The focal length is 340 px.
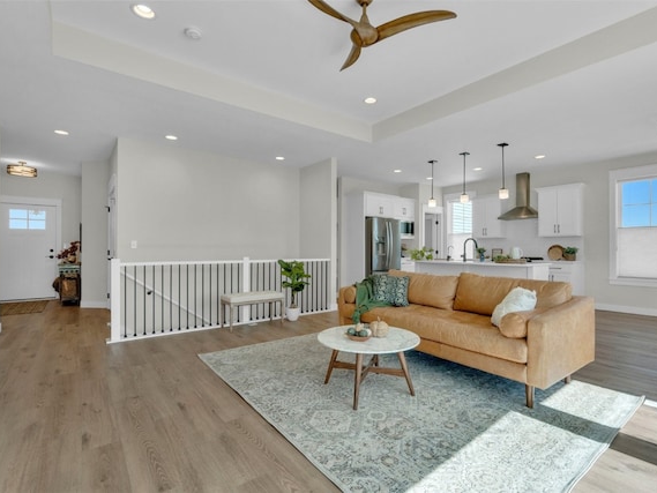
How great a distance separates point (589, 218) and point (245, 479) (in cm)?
724

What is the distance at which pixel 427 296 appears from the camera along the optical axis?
386 cm

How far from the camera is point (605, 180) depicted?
6078 millimetres

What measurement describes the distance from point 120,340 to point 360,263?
4375 mm

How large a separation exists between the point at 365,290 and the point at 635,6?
337cm

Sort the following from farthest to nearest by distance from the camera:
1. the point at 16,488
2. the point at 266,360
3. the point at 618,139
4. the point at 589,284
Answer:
1. the point at 589,284
2. the point at 618,139
3. the point at 266,360
4. the point at 16,488

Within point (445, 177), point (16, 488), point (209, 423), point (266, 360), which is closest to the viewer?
point (16, 488)

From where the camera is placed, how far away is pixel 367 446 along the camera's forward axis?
200 centimetres

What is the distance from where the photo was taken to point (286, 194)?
6.86 meters

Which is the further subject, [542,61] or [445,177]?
[445,177]

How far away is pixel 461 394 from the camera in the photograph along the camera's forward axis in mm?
2668

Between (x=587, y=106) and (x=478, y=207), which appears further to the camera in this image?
(x=478, y=207)

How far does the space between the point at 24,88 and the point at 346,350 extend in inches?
164

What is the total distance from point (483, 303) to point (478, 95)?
2.25m

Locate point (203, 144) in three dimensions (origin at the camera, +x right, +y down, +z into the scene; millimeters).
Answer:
(-1963, -1606, 5451)

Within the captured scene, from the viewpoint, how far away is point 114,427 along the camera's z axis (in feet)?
7.41

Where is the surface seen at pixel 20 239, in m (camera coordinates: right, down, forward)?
(-6.50, -0.15, 7.43)

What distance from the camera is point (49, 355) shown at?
12.3 feet

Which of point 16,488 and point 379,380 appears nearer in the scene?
point 16,488

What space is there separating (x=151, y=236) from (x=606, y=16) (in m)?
5.93

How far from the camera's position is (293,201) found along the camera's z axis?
6921 millimetres

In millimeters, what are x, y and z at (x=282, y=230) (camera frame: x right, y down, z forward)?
(-910, -321, 6808)

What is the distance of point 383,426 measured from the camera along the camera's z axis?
2.21 m
